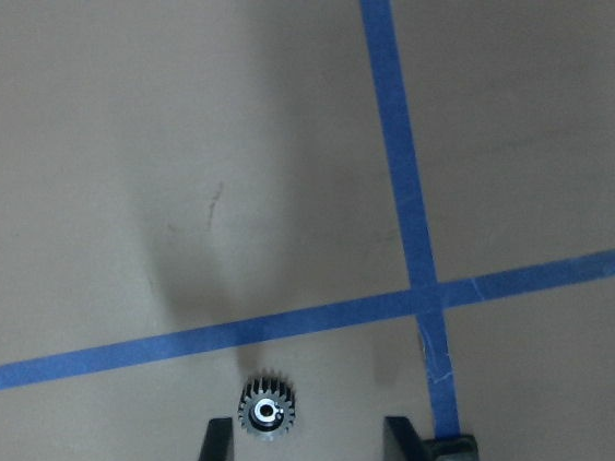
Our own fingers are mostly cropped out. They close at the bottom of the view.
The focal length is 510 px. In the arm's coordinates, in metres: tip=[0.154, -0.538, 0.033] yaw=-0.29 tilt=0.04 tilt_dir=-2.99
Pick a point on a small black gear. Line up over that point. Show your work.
Small black gear: pixel (267, 404)
Going straight down, the gripper lands at: (304, 396)
Error right in the picture ≈ -0.015 m
Error up in the picture ≈ 0.000 m
Picture right, in the arm's axes = (cos(yaw), sin(yaw)) = (cos(-0.29), sin(-0.29)) = (0.958, -0.286)
Picture up, in the arm's axes = (-sin(yaw), cos(yaw)) = (0.286, 0.958)
Move = error right × picture right + error up × picture up = -0.015 × (0.958, -0.286) + 0.000 × (0.286, 0.958) = (-0.014, 0.004) m
Goal = tip + move = (0.154, -0.538) + (-0.014, 0.004) = (0.140, -0.534) m
Length of the move = √((-0.014)² + 0.004²) = 0.015 m
Lined up to begin with (within 0.02 m)? 0.015 < 0.02, so yes
